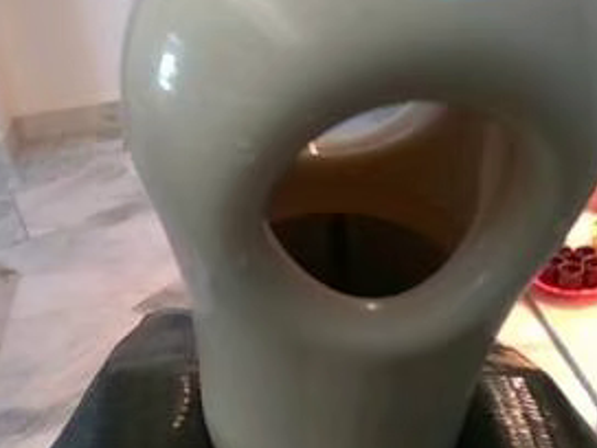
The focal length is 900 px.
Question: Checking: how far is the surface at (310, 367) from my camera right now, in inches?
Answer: Around 2.4 in.

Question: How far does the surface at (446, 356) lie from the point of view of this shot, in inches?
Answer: Looks like 2.4 in.

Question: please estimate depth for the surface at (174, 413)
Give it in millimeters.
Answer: 69 mm.

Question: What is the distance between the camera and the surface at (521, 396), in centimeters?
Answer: The depth is 7.5 cm.

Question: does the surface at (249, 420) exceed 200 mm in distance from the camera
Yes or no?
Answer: no

